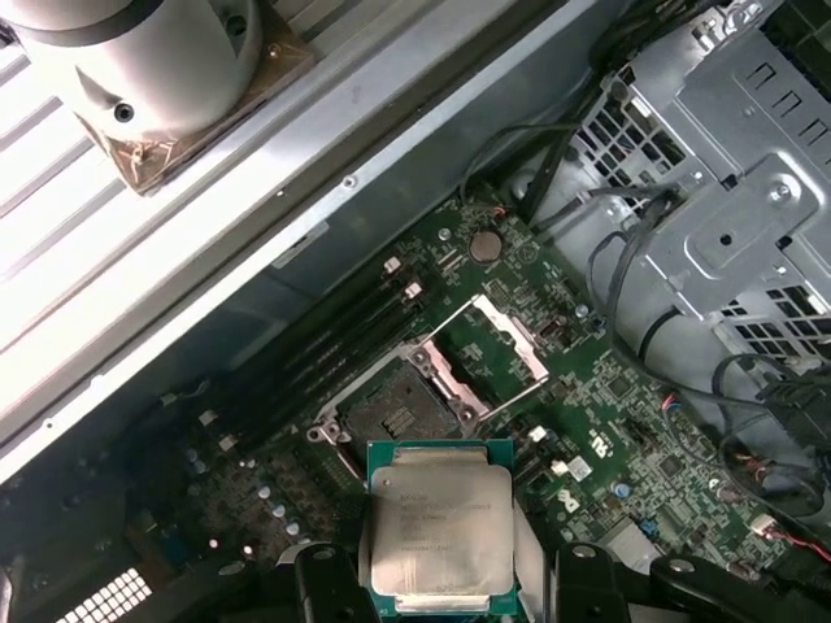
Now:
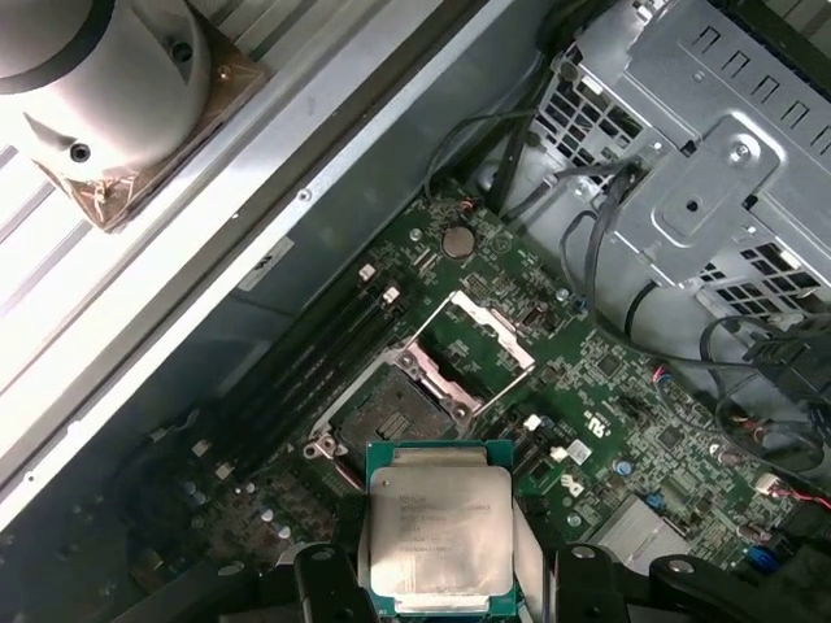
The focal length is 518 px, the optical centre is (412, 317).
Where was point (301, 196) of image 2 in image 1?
[347, 182]
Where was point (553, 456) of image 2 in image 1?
[554, 469]
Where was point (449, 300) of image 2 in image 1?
[471, 303]
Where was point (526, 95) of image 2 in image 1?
[571, 109]
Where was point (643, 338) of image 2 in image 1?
[656, 364]
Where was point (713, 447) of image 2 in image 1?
[713, 481]
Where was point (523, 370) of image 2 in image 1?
[536, 381]
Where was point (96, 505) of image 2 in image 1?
[100, 461]
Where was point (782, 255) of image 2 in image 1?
[809, 299]
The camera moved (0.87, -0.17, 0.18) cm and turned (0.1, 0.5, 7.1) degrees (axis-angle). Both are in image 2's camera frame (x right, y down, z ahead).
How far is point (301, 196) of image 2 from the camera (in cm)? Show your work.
Match in image 1: (347, 182)
Lens distortion: small
Without the rotation = (347, 182) rotated by (-0.1, -0.5, -7.1) degrees = (326, 192)
Parallax in x = 326 - 301 = 25 px
Pixels from centre = 326 - 412 = -86 px
Depth = (focal length * move right - pixels from centre * move ahead) / parallax = (518 * 0.87 - (-86) * 0.18) / 25 = (450.66 - (-15.48)) / 25 = 466.14 / 25 = 18.6 cm
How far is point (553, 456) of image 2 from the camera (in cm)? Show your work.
Match in image 1: (554, 469)
Lens distortion: small
Without the rotation = (554, 469) rotated by (-0.1, -0.5, -7.1) degrees = (567, 451)
Parallax in x = 567 - 553 = 14 px
Pixels from centre = 567 - 412 = 155 px
Depth = (focal length * move right - pixels from centre * move ahead) / parallax = (518 * 0.87 - 155 * 0.18) / 14 = (450.66 - 27.9) / 14 = 422.76 / 14 = 30.2 cm
